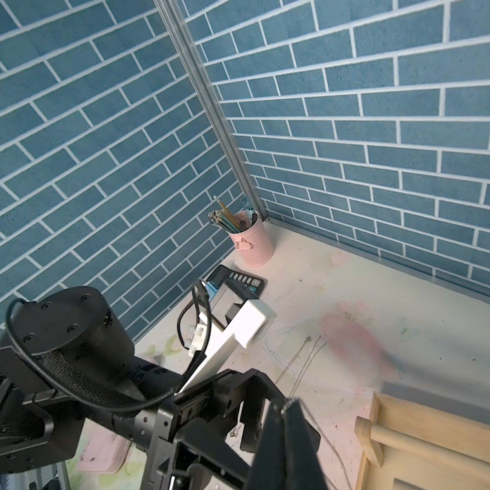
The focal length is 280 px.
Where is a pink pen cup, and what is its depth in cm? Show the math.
Location: (253, 246)
Edge pixels: (239, 252), (268, 236)
Size in the image = √((268 - 239)² + (252 - 236)²) = 33 px
True size ≈ 8.7 cm
Depth = focal length × true size / size in the image = 280 × 8.7 / 33 = 73.8 cm
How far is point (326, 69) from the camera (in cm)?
45.0
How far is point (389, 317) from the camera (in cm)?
53.6
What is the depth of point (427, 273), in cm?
58.8
